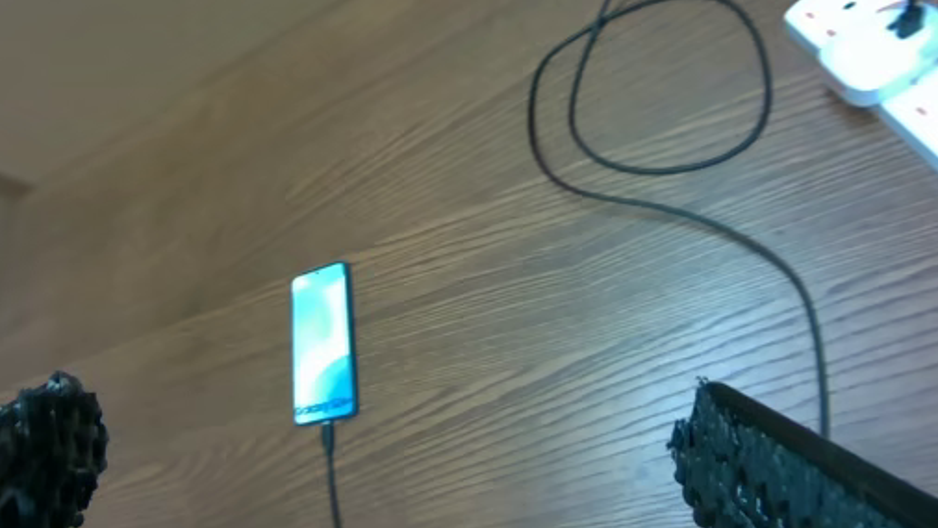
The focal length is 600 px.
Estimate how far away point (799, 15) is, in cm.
46.6
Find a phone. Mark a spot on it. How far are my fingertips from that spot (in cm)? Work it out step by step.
Where the fingertips would meet: pixel (397, 414), depth ≈ 9.5 cm
Phone: pixel (323, 315), depth ≈ 63.4 cm
Forward = object depth − fingertip depth = 63.4 − 9.5 = 53.9 cm
Right of the fingertips ≈ -7.9 cm
Down from the fingertips ≈ 9.4 cm
Distance = √(forward² + right² + down²) = √(53.9² + (-7.9)² + 9.4²) = 55.3 cm
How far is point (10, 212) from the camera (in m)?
1.107
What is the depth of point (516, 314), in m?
0.528
